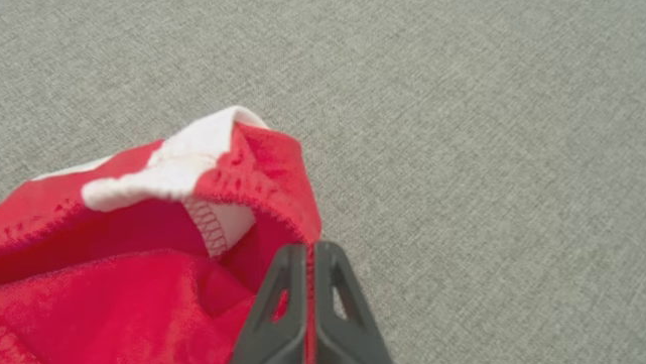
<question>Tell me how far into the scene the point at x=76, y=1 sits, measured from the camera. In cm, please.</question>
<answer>~23.7cm.</answer>
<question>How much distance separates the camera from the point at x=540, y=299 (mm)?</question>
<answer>~174mm.</answer>
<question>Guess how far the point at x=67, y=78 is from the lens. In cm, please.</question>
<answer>~20.5cm.</answer>
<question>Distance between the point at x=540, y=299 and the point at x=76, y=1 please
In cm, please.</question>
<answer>~24.1cm.</answer>
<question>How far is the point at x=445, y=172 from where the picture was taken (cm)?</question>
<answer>~19.7cm.</answer>
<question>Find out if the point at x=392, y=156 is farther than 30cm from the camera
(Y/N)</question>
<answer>N.</answer>
